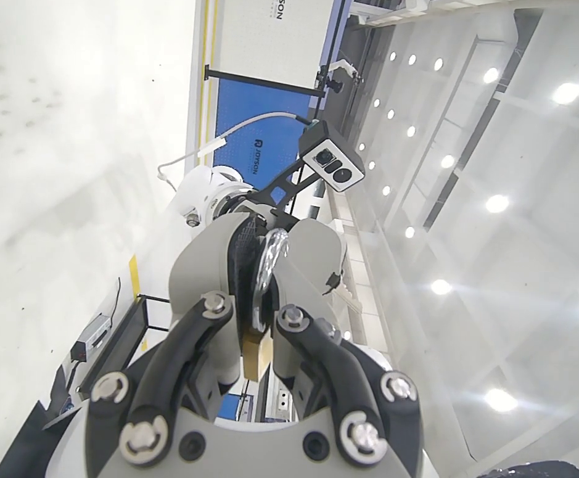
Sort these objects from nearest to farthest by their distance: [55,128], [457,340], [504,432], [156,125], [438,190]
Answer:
[55,128] → [156,125] → [504,432] → [457,340] → [438,190]

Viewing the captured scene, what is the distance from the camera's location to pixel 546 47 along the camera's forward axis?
3.700 m

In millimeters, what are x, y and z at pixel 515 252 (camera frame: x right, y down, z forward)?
(2864, 174, 3883)

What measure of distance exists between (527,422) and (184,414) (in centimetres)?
476.3

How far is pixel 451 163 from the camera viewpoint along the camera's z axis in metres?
5.000

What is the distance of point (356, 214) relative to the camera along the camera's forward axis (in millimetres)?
7146

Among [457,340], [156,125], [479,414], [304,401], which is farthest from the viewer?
[457,340]

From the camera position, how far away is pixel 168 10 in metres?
0.376

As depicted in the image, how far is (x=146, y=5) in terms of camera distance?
31.6cm

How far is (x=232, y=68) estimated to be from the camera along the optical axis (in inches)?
99.21

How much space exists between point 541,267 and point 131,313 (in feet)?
14.390

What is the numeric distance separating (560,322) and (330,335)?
444.5 cm

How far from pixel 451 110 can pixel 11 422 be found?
6.144 metres

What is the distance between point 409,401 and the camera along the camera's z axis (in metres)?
0.074

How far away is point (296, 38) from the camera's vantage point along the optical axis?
7.712 ft

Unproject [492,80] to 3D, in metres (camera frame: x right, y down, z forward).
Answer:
(2.965, -2.305, 4.399)

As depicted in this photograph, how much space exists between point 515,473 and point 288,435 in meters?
0.643

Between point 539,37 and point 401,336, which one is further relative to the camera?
point 401,336

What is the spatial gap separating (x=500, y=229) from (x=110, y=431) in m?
4.959

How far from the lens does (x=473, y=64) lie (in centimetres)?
474.8

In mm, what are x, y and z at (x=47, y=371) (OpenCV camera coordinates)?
(-267, 148, 292)

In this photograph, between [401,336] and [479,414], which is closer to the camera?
[479,414]

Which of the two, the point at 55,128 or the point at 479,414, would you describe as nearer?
the point at 55,128
